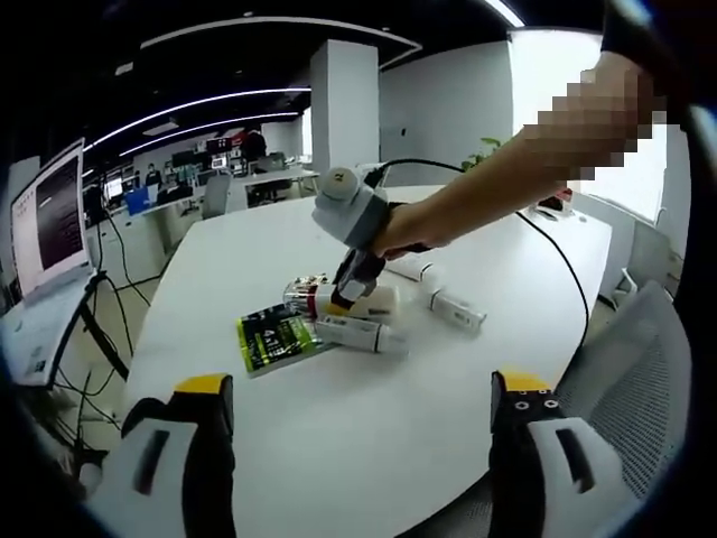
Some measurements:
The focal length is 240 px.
The camera depth at the spot at 366,289 is 0.281 m.
From the lens, the spot at 391,268 is about 0.461 m away.
The distance of the spot at 195,326 from the spot at 354,341 is about 0.270 m.
Looking at the spot at 521,224 and the spot at 354,209, what sits nearer the lens is the spot at 354,209.
The distance from the camera to the spot at 195,326 comes out to 0.313 m.
The spot at 541,393 is at a depth of 0.068 m.
The z-distance from the camera to the spot at 354,341 is 0.284 m.
The vector from the spot at 541,393 to the spot at 354,209 has a length of 0.219 m.
